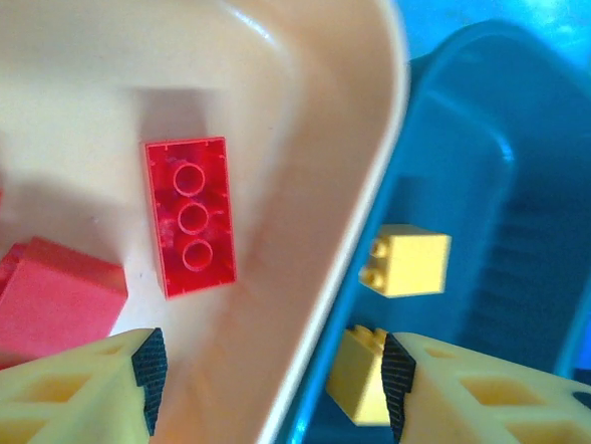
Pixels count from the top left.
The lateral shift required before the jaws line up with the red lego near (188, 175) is 3.5 cm left.
